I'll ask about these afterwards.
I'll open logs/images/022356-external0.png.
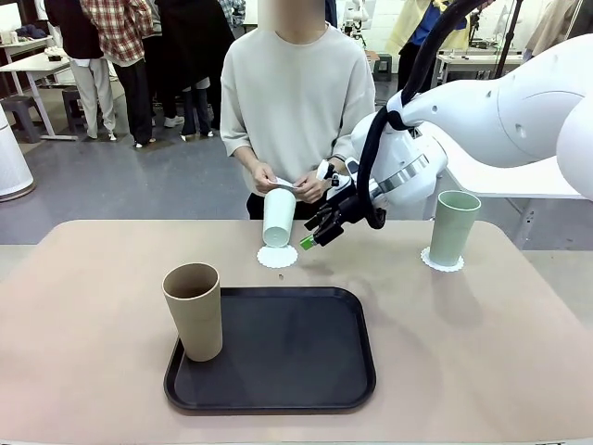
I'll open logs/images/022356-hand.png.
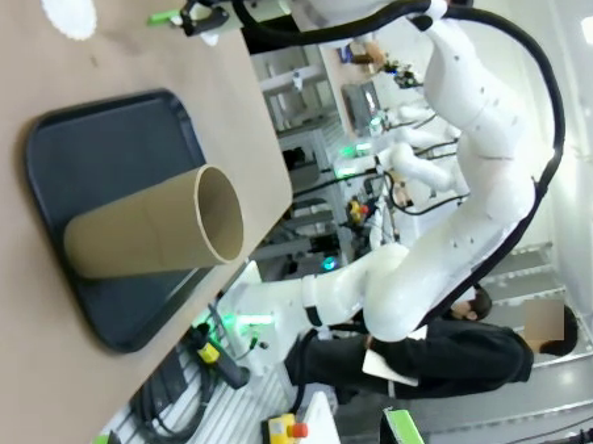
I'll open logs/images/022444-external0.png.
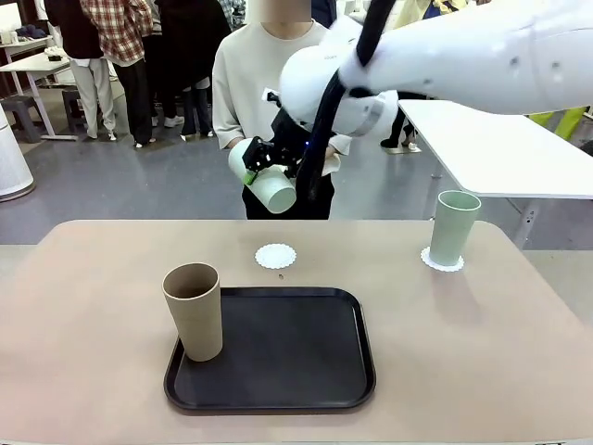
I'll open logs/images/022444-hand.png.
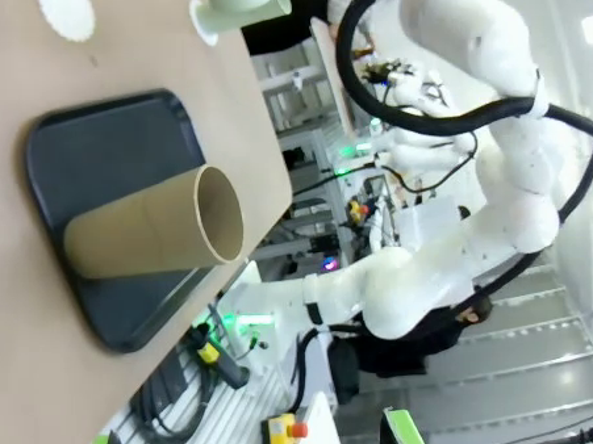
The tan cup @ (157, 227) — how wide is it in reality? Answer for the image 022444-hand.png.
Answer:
7.1 centimeters
